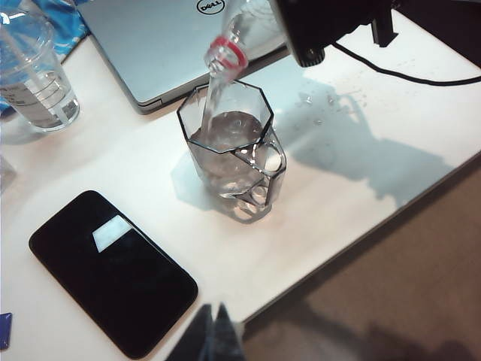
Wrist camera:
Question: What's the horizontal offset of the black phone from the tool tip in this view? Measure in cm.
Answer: 10.4 centimetres left

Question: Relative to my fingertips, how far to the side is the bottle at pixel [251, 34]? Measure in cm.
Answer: 1.1 centimetres right

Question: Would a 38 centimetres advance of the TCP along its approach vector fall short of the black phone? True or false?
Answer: false

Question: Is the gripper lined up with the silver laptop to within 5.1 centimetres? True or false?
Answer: false

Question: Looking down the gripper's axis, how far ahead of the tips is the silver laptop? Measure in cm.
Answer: about 42.1 centimetres

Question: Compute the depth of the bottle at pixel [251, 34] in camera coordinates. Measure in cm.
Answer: about 27.5 centimetres

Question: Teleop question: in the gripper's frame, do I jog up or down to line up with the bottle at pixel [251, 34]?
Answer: up

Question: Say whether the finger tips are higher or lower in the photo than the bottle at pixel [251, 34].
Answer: lower

